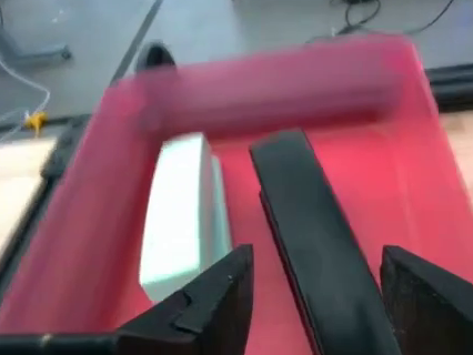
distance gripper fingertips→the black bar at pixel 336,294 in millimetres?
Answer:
About 35 mm.
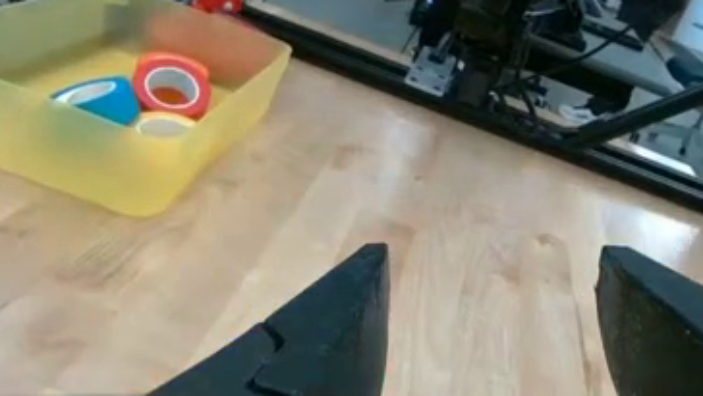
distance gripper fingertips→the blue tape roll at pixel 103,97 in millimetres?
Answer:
About 415 mm.
